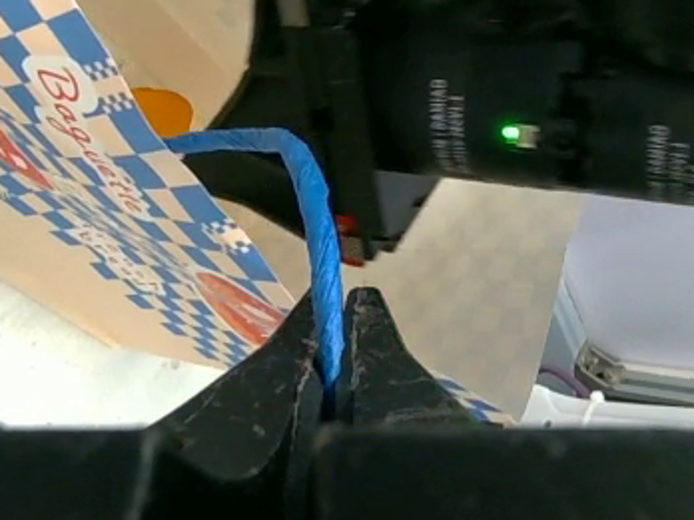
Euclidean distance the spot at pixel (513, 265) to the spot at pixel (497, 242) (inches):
0.5
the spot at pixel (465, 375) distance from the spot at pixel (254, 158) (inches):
4.8
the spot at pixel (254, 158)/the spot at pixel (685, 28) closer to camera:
spot at pixel (685, 28)
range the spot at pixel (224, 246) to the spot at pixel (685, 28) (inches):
5.5
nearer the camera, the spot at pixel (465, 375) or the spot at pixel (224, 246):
spot at pixel (224, 246)
